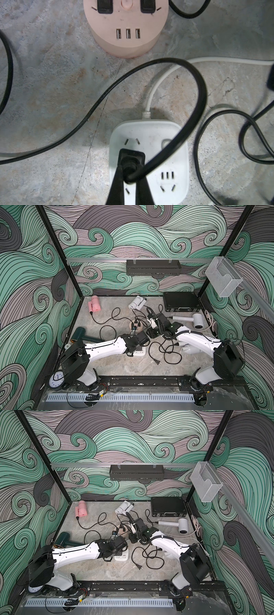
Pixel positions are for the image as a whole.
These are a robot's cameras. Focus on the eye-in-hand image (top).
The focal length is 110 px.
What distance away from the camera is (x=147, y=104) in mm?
155

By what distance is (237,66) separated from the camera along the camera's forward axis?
19.3 centimetres

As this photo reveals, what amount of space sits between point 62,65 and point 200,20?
0.724ft

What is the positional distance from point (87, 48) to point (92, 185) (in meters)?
0.183

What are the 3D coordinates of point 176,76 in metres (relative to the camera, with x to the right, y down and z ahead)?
(0.059, -0.036, 0.180)

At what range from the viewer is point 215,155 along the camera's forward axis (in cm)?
18.0

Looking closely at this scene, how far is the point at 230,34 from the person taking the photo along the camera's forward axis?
19.5 centimetres

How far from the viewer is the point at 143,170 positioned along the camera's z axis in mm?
71

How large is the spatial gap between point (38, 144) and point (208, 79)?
0.864ft

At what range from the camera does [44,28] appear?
0.521 feet

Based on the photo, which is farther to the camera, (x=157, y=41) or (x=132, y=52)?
(x=157, y=41)

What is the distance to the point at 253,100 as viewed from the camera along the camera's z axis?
19.3 cm

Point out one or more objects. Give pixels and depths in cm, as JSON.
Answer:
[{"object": "white socket block", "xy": [149, 131], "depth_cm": 13.9}]

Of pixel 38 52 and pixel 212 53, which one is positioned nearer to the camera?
pixel 38 52

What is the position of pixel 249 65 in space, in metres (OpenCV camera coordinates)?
(0.177, -0.054, 0.196)

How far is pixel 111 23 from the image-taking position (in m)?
0.141

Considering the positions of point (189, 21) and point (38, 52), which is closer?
point (38, 52)

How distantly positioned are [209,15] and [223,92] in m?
0.116
